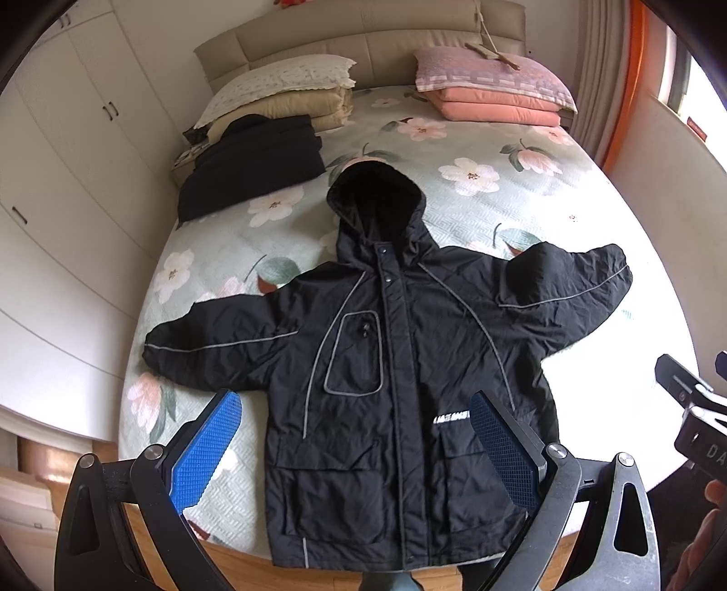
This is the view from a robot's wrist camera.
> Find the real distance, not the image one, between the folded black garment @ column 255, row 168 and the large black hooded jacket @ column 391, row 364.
75.5cm
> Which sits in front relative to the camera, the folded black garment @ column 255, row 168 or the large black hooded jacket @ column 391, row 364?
the large black hooded jacket
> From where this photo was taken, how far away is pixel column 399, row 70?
107.3cm
